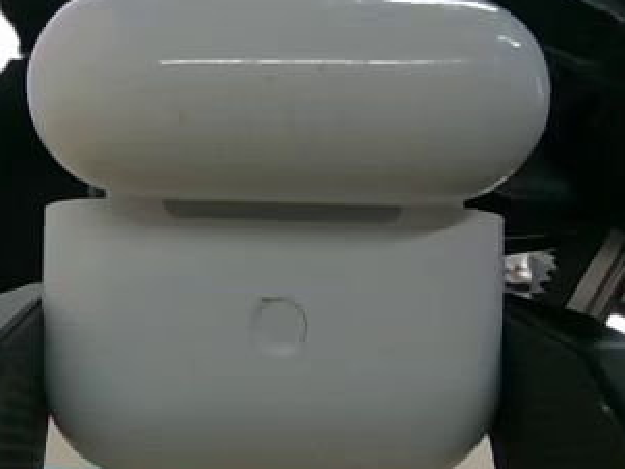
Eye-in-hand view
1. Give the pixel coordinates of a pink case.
not in view
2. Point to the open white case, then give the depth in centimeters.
x=273, y=345, 8.5 cm
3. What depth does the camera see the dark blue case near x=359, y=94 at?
no dark blue case in view
